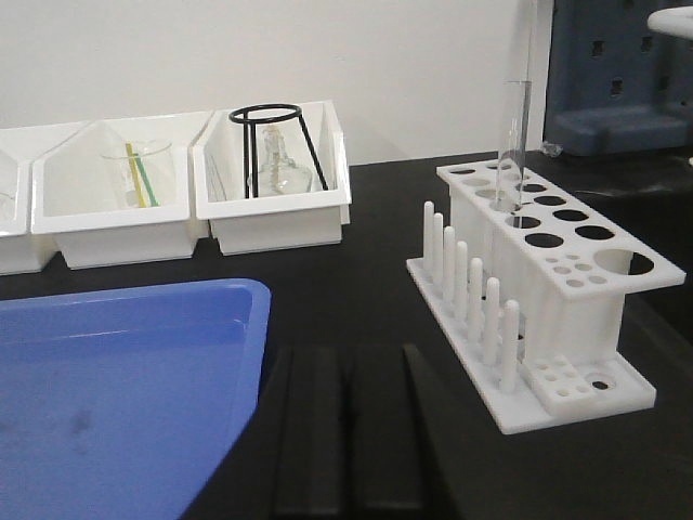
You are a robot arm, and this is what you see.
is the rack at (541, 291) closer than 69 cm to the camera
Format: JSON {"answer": true}
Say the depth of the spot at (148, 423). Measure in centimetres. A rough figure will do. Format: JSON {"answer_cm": 36}
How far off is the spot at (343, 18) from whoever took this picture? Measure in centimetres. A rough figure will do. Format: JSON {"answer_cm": 74}
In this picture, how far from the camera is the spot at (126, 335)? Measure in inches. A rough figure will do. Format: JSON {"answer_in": 18}
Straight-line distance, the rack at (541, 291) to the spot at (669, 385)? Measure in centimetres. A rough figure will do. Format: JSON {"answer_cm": 11}
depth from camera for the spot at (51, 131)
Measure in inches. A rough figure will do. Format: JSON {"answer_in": 28}
